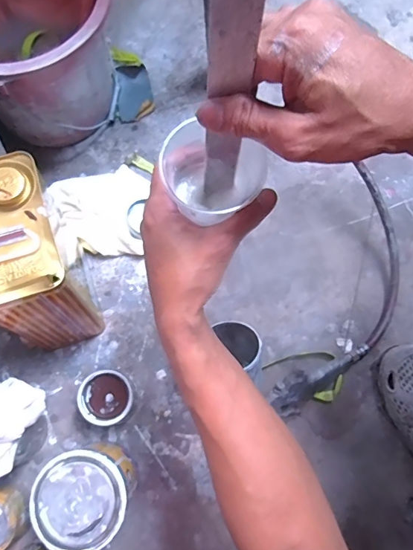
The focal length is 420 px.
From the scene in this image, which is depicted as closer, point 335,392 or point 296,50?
point 296,50

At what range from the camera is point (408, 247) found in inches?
28.59

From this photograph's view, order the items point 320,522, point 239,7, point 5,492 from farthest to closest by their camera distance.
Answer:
1. point 5,492
2. point 320,522
3. point 239,7

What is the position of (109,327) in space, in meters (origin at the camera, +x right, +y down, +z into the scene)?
(-0.157, 0.085, 0.665)

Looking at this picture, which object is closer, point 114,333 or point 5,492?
point 5,492

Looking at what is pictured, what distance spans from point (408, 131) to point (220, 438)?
9.43 inches

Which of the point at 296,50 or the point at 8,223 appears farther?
the point at 8,223

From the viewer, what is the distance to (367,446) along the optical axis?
0.621 m

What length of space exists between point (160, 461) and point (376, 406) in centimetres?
32.8

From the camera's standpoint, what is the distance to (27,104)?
24.97 inches

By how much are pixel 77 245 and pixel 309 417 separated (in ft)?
1.436

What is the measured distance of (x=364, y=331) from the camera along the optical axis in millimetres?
672

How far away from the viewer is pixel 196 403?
1.054 ft

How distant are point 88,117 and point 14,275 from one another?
1.305 feet

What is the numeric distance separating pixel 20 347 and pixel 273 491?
1.535ft

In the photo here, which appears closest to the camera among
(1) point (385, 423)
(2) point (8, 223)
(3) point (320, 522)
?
(3) point (320, 522)

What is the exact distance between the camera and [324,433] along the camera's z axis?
2.032 ft

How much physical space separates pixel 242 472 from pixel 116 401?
0.955 ft

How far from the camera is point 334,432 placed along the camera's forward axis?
2.034 ft

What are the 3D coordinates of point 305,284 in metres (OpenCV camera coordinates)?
(0.160, 0.016, 0.696)

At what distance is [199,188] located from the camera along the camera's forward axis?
357mm

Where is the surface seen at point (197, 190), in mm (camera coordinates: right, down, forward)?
(-8, -71, 357)

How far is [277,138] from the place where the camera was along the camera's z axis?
9.24 inches
